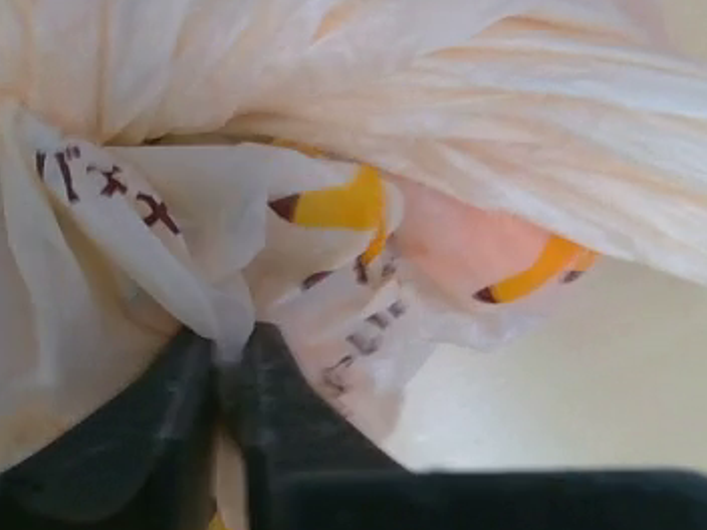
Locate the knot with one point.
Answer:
[5, 109]

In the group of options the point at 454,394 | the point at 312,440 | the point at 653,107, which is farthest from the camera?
the point at 454,394

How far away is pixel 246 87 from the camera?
13.7 cm

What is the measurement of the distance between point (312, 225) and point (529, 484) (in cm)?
10.2

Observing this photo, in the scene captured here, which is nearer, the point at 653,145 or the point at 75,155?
the point at 75,155

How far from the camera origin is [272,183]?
0.132 meters

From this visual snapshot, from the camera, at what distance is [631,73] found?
6.17 inches

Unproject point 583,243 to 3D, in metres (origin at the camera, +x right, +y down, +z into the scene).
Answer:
(0.046, -0.004, 0.166)

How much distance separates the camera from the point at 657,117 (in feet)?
0.522

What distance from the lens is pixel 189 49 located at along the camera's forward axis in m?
0.134

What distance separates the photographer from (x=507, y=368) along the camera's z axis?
0.265 metres

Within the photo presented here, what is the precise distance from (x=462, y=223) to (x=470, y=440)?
130mm

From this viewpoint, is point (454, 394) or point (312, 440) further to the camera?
point (454, 394)

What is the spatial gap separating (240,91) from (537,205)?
0.062 meters

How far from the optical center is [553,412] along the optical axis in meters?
0.271

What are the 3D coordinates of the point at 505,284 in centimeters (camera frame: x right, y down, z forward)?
(3.0, 0.4, 16.1)

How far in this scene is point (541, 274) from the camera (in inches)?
6.41

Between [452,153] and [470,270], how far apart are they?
2.4 centimetres
